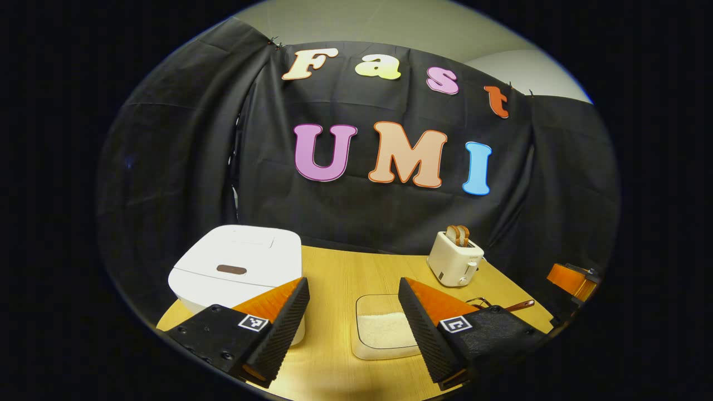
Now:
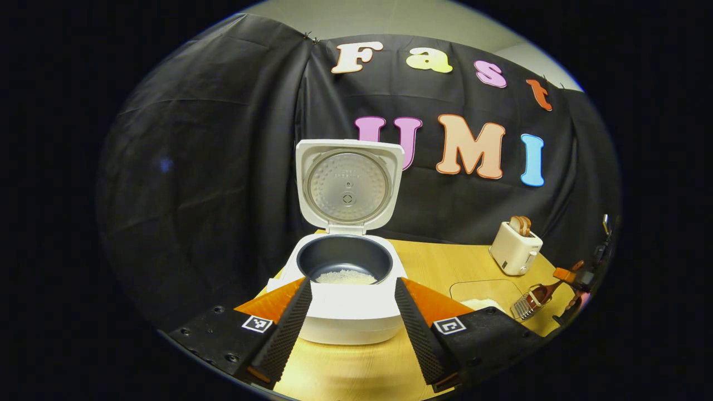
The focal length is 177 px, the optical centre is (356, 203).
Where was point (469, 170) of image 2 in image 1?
[404, 179]
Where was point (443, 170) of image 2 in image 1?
[375, 178]
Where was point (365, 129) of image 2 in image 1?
[302, 136]
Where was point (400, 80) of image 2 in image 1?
[344, 87]
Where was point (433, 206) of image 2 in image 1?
[365, 215]
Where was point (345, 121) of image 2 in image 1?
[285, 128]
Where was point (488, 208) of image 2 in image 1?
[427, 217]
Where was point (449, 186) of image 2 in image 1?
[384, 195]
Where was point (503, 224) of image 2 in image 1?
[440, 233]
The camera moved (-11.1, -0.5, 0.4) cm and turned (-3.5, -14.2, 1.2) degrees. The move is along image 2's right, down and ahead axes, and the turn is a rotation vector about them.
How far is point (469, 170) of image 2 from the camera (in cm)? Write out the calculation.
Same point in image 1: (404, 179)
Lens distortion: too large to triangulate
Depth: about 63.5 cm
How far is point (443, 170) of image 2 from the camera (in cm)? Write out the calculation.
Same point in image 1: (375, 178)
Lens distortion: too large to triangulate
Depth: about 66.8 cm
